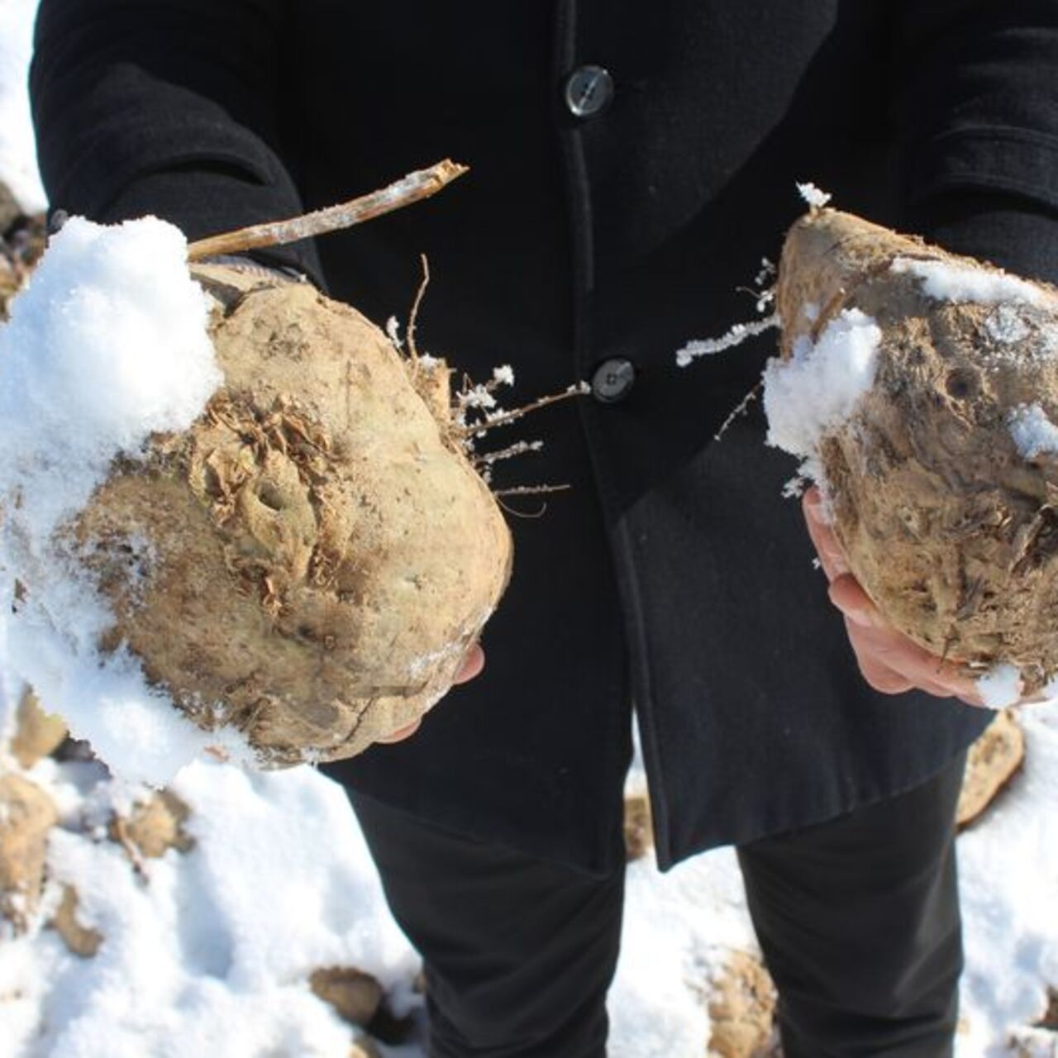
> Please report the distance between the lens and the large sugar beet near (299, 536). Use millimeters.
About 653 millimeters
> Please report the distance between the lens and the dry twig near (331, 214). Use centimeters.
About 67.9 centimeters
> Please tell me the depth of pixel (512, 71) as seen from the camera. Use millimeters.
About 771 millimeters
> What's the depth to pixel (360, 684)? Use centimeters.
About 68.2 centimeters
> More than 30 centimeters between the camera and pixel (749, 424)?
Yes
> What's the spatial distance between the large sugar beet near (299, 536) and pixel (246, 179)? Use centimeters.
About 19.5 centimeters
